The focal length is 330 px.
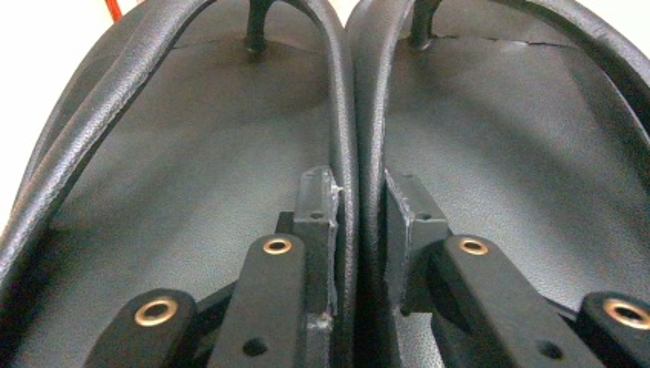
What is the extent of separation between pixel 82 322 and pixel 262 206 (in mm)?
66

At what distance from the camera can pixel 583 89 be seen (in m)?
0.172

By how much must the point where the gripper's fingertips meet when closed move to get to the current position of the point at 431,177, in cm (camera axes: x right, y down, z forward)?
(3.4, -1.0, 2.4)

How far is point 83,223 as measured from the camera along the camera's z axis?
123 millimetres

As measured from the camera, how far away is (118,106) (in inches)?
3.73

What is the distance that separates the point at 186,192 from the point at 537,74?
0.189 m

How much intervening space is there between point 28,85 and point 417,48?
25.4cm

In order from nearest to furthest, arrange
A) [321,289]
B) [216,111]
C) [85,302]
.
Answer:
[321,289], [85,302], [216,111]

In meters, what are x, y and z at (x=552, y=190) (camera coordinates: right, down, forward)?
(0.094, 0.003, 0.137)

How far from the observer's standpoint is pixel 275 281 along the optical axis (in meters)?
0.061

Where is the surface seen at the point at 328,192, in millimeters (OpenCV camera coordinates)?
(1, 2, 88)

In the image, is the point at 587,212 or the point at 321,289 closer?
the point at 321,289

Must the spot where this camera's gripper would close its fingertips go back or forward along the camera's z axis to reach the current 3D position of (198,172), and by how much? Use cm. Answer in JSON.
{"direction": "forward", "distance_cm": 2.6}

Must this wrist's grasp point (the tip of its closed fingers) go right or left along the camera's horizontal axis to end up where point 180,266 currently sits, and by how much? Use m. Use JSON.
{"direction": "left", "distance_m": 0.058}

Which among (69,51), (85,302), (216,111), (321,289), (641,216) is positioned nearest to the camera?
(321,289)

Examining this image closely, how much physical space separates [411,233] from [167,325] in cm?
5.1

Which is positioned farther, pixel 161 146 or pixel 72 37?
pixel 72 37

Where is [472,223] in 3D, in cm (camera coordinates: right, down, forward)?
(5.4, 1.4, 12.2)

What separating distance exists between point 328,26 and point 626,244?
0.437 ft

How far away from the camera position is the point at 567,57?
186 millimetres

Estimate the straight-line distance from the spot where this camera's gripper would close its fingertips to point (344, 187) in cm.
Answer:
2.1

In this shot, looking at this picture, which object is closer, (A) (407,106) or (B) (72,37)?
(A) (407,106)

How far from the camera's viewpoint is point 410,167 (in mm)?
140

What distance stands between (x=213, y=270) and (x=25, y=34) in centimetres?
27.9

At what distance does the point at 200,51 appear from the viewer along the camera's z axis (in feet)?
0.614

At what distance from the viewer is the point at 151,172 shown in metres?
0.141

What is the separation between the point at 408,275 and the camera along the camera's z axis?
0.078m
